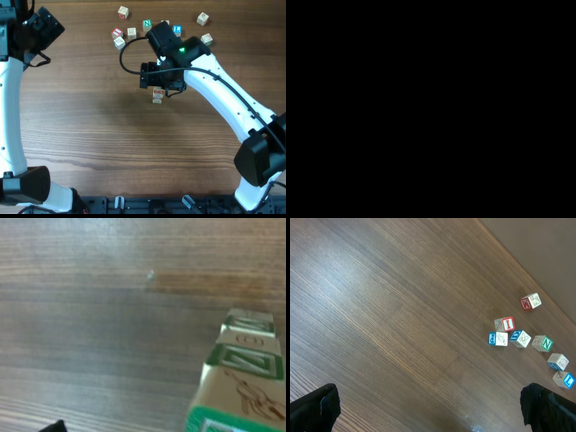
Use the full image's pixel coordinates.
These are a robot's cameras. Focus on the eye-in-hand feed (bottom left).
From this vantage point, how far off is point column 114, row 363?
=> 27.0 cm
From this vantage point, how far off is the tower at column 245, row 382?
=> 9.6 cm
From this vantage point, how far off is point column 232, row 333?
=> 15.4 cm
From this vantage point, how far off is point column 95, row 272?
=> 25.7 cm
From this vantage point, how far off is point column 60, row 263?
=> 26.8 cm
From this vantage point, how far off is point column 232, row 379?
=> 9.7 cm
